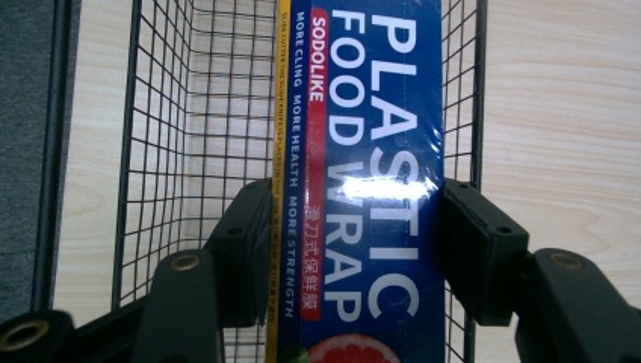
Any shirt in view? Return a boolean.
false
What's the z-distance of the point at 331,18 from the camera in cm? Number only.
9.5
